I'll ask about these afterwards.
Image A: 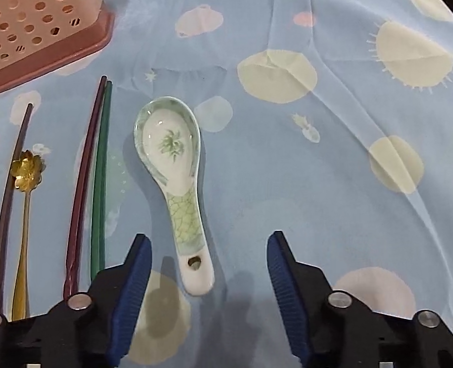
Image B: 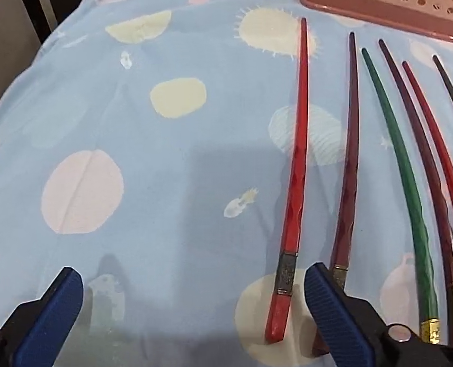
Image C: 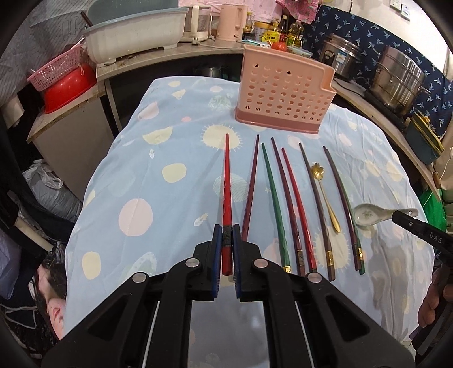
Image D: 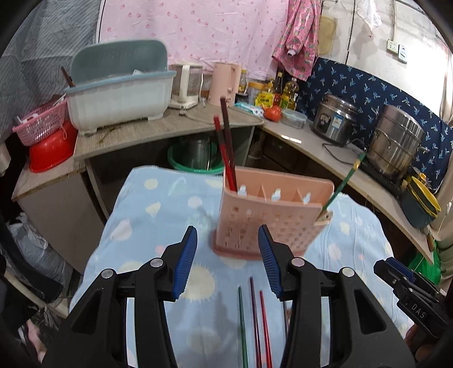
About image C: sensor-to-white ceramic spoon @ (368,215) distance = 21.7cm
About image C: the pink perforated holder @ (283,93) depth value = 27.1cm
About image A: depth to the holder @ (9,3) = 16.8cm
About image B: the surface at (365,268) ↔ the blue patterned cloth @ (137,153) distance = 12.9cm
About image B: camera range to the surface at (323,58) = 21.9cm
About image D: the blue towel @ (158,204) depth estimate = 34.0cm
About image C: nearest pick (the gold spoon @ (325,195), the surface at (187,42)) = The gold spoon @ (325,195)
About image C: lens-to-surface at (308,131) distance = 33.0cm
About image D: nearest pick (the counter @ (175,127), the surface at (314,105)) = The counter @ (175,127)
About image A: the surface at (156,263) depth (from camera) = 15.0cm
